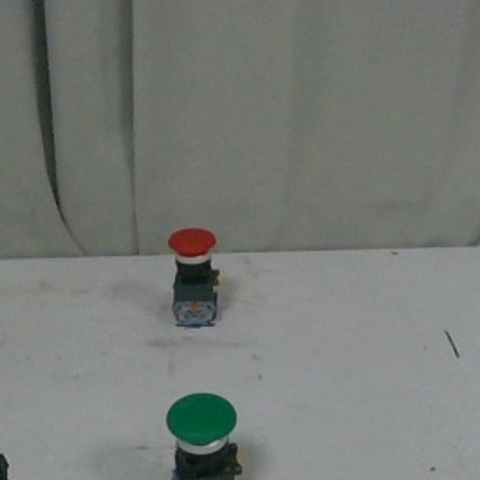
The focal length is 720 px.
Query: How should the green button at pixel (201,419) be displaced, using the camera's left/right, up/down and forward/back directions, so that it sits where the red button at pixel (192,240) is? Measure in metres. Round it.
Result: 0.01 m left, 0.11 m up, 0.18 m forward
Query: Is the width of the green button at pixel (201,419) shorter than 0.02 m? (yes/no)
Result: No
